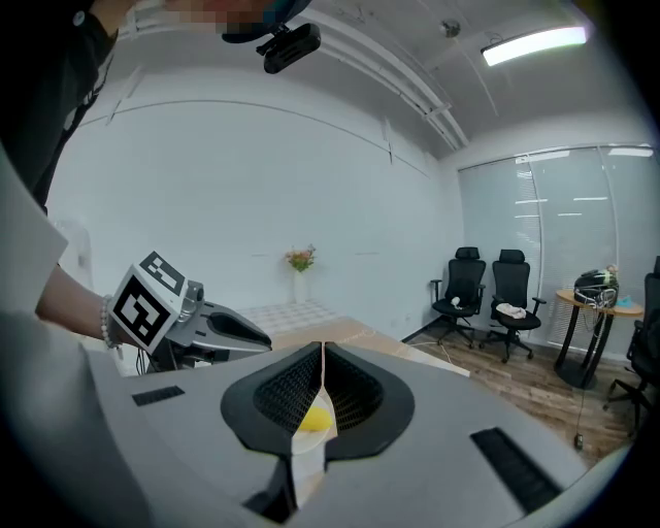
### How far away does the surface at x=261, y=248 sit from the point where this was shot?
It's about 86.6 cm away.

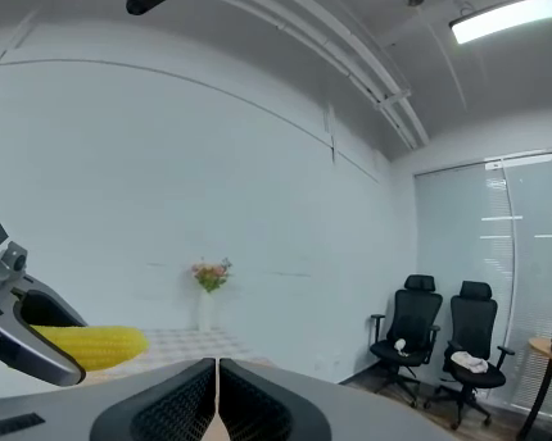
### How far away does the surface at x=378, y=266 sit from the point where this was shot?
It's about 193.8 cm away.

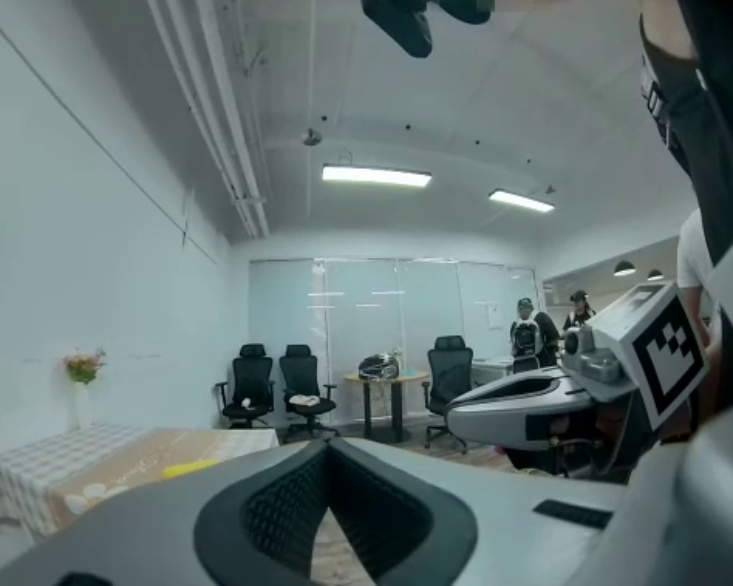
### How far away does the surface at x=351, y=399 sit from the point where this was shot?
It's about 294.0 cm away.

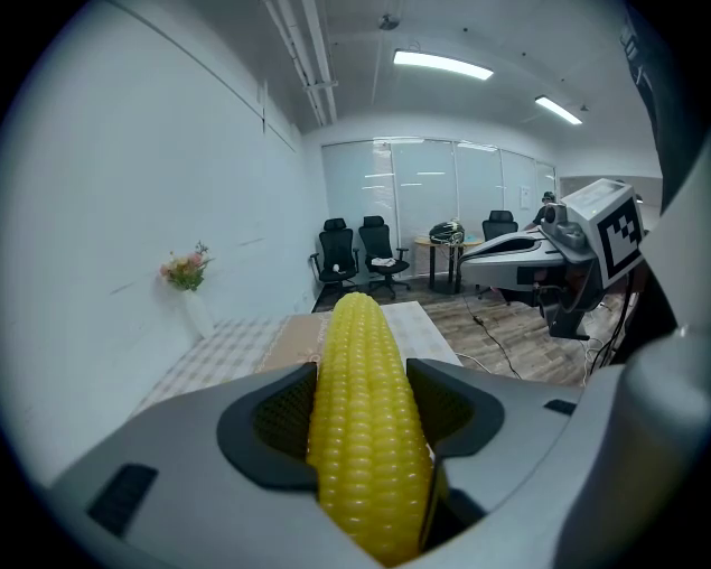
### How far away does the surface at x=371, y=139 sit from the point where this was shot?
It's about 208.2 cm away.

